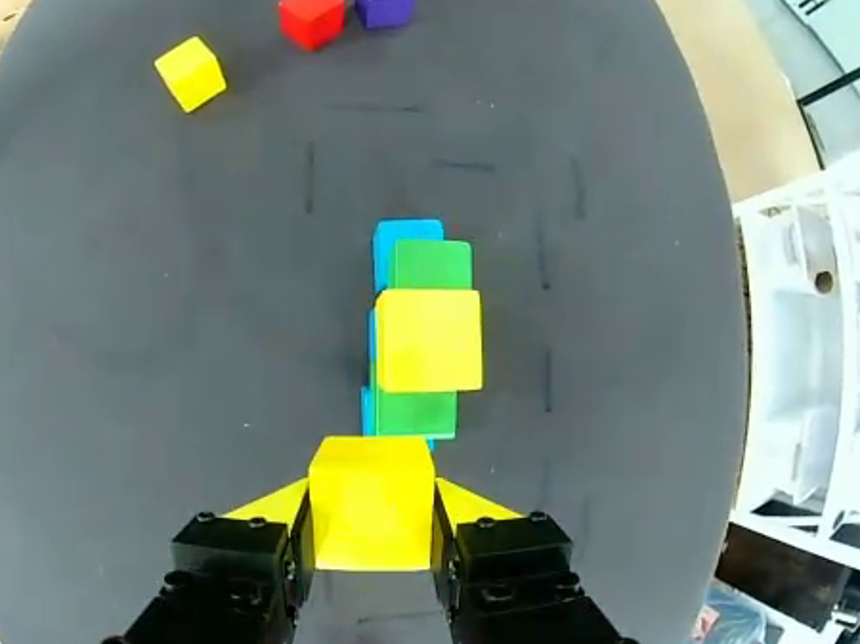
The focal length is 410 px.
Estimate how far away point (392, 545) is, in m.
0.09
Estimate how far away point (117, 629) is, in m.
0.18
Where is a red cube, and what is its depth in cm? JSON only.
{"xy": [312, 8], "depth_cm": 17.7}
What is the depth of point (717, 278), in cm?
23.4
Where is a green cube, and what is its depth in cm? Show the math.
Location: (423, 264)
Opposite edges: (392, 263), (471, 263)
Apparent size = 471 - 392 = 79 px
Real size ≈ 3.0 cm
Depth = focal length × real size / apparent size = 410 × 3.0 / 79 = 15.6 cm
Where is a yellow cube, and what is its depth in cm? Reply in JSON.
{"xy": [190, 69], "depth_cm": 16.9}
